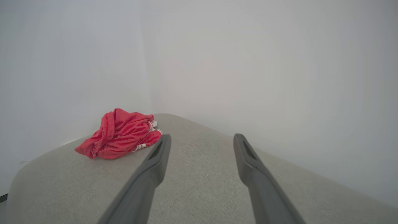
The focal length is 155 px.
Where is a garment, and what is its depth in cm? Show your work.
Position in the image: (119, 134)
Endpoints: (107, 112), (124, 155)
Size in pixels = √((124 − 107)² + (155 − 112)²) = 46 px
Physical size ≈ 11.0 cm
Distance from the camera = focal length × physical size / size in pixels = 155 × 11.0 / 46 = 37.1 cm
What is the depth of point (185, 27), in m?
0.648
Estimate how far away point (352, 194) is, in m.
0.306
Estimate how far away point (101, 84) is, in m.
0.834
